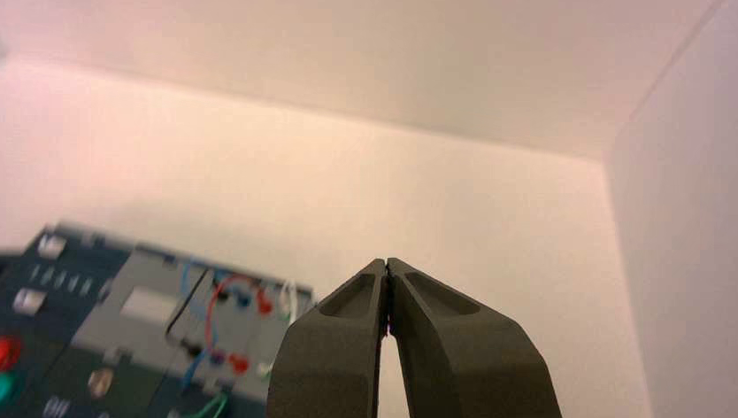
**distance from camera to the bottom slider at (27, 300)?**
14.1 inches

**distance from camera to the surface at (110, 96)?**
25.9 inches

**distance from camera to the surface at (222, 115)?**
25.3 inches

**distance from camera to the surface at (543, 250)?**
20.3 inches

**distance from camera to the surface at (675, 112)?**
18.5 inches

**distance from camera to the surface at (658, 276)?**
17.8 inches

